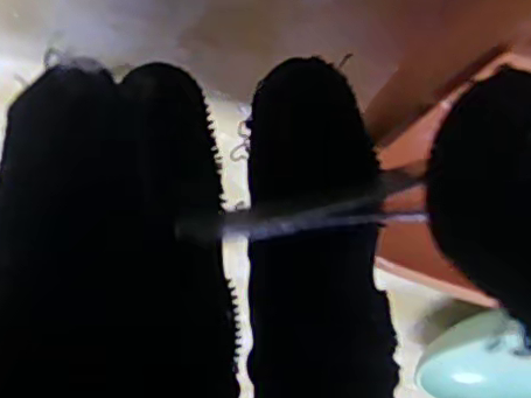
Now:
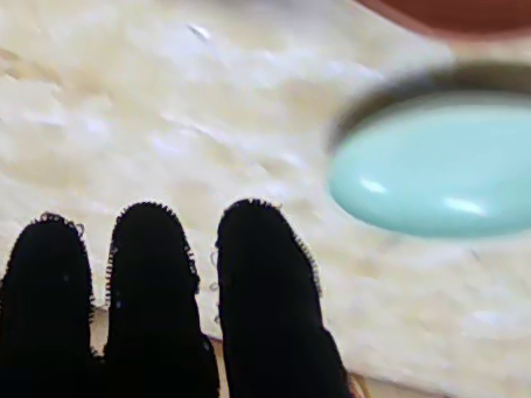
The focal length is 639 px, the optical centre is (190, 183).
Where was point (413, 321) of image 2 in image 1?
out of view
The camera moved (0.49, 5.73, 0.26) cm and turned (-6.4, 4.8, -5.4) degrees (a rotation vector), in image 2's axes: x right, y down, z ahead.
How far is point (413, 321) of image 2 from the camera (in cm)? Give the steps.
Match in image 1: out of view, so can't triangulate
Depth ≈ 45.9 cm
